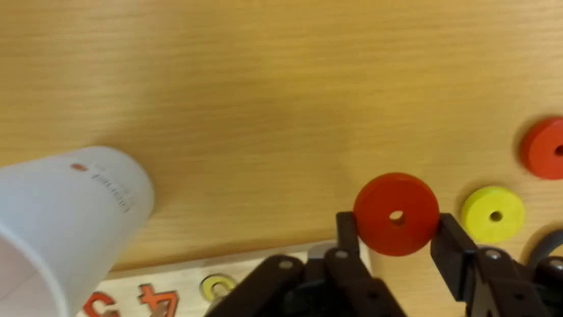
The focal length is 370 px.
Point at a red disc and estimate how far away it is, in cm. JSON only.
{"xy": [395, 207], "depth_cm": 15.4}
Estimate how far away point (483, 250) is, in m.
0.129
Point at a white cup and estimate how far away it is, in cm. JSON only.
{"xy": [78, 194], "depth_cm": 17.5}
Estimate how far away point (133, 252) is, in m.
0.264
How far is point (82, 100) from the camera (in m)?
0.222
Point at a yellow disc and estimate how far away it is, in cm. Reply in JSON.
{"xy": [492, 208], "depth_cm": 23.0}
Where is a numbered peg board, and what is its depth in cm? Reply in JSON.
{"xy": [184, 285], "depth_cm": 25.8}
